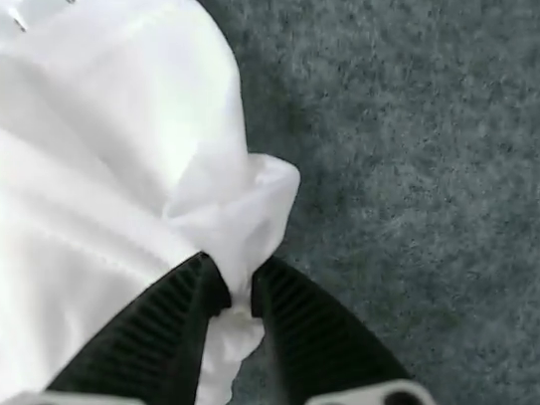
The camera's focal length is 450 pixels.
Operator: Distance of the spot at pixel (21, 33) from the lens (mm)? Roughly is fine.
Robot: 124
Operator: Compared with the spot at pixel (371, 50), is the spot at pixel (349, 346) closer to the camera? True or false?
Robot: true
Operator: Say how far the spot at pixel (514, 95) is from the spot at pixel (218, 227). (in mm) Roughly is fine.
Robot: 106
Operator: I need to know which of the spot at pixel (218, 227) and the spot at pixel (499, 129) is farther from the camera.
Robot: spot at pixel (499, 129)
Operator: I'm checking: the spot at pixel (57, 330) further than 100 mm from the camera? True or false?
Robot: true
